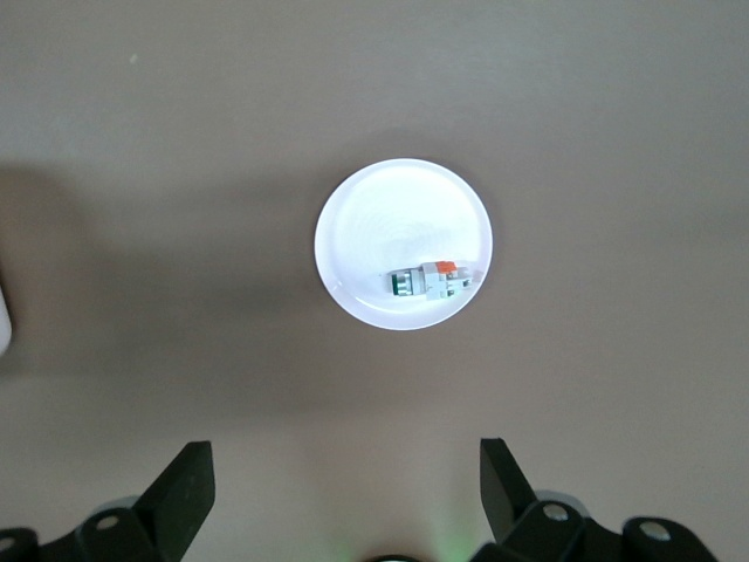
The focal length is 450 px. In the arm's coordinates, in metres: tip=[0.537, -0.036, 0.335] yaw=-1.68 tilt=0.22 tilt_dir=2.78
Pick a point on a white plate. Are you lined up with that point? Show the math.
White plate: at (404, 213)
Going straight down, the gripper lands at: (380, 235)
Offset right in the image ≈ 0.024 m
Offset up in the image ≈ 0.023 m
Image right, in the arm's axes = (cos(yaw), sin(yaw)) = (cos(-1.68), sin(-1.68)) = (-0.109, -0.994)
Image up, in the arm's axes = (-sin(yaw), cos(yaw)) = (0.994, -0.109)
Move = offset right * image right + offset up * image up = 0.024 * (-0.109, -0.994) + 0.023 * (0.994, -0.109) = (0.020, -0.026) m
Goal = tip + move = (0.537, -0.036) + (0.020, -0.026) = (0.557, -0.062) m
Length of the move = sqrt(0.020^2 + (-0.026)^2) = 0.033 m
Lined up (within 0.02 m)? 0.033 >= 0.02, so no
